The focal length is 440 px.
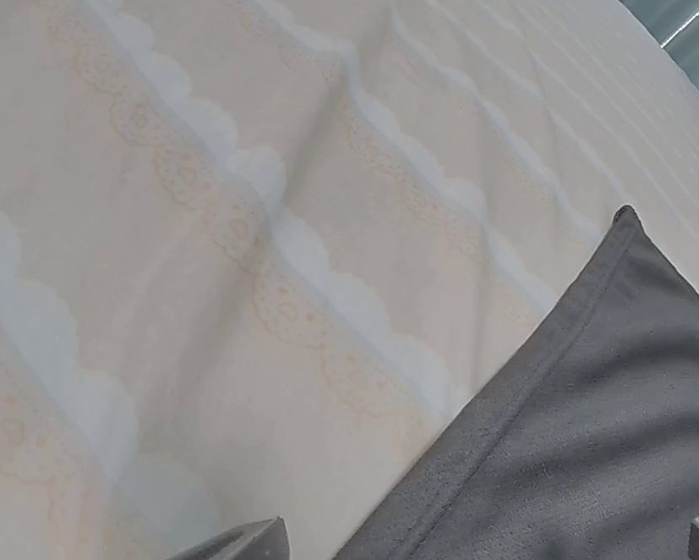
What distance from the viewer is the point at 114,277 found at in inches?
4.51

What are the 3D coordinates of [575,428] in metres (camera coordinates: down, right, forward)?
(0.055, 0.081, 0.141)

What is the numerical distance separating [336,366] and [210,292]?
0.04 m

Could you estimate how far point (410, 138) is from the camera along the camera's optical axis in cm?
19.3

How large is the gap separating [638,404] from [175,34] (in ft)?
0.82

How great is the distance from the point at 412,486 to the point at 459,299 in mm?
71

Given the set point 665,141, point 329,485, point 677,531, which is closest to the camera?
point 329,485

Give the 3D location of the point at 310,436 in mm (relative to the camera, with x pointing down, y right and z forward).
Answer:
(41, -11, 115)

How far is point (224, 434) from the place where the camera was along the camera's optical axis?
10.7 centimetres

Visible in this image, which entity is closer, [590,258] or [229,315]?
[229,315]

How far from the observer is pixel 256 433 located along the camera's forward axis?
0.11 m

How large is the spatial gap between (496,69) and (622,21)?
2.542ft

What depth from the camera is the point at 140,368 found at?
4.20 inches

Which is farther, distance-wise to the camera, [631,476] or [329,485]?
[631,476]

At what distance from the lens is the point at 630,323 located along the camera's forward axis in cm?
18.8

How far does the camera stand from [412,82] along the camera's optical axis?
0.713 feet

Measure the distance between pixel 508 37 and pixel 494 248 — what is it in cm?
24.3

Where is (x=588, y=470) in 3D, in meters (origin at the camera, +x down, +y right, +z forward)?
(0.070, 0.084, 0.134)

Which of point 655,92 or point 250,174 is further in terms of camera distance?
point 655,92

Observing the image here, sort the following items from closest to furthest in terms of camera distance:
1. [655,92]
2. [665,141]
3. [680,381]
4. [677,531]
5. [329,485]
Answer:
[329,485], [677,531], [680,381], [665,141], [655,92]

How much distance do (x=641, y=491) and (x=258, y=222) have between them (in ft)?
0.58

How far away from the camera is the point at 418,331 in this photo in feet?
0.47

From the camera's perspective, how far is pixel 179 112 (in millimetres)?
149
